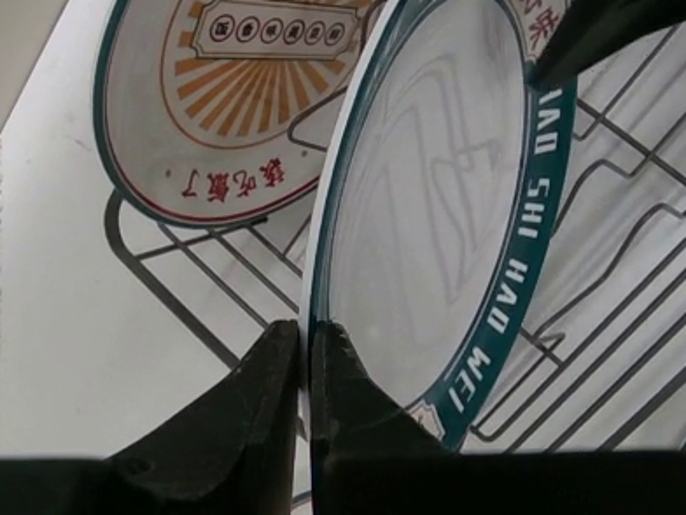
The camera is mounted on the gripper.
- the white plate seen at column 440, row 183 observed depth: 219 millimeters
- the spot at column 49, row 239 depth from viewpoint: 505 millimeters
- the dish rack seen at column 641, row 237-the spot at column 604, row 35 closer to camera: the spot at column 604, row 35
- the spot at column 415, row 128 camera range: 196 millimeters
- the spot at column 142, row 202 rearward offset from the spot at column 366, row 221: 109 millimeters
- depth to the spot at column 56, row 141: 490 millimeters
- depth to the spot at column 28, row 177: 504 millimeters
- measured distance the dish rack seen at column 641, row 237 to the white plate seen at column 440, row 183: 191 millimeters
